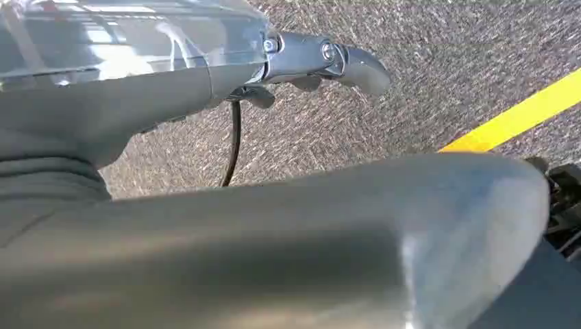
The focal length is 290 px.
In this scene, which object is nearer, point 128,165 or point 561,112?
point 561,112

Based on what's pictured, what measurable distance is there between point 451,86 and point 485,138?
0.250ft

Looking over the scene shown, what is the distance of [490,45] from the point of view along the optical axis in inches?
13.80

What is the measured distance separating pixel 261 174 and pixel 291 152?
0.223 feet

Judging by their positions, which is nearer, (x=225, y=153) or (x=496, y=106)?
(x=496, y=106)

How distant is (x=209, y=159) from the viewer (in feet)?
1.788

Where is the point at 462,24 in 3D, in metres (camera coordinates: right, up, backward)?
(0.208, 0.177, -0.362)

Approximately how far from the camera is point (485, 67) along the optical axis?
0.354 meters

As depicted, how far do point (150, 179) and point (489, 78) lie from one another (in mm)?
616

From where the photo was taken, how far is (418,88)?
0.388 m

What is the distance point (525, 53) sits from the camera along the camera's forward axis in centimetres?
33.6

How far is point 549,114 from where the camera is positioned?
1.083 ft

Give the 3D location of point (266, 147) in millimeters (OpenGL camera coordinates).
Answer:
(-48, 32, -491)

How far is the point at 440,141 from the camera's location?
1.251 feet

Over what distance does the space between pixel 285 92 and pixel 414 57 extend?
0.195 metres

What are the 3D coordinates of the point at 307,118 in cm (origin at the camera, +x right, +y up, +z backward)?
(1.9, 7.4, -45.8)

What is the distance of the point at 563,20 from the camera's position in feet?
1.053

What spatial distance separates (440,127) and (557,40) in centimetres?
14.8

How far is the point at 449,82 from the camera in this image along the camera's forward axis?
14.64 inches

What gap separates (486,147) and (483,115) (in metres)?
0.039

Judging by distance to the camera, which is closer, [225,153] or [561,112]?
[561,112]
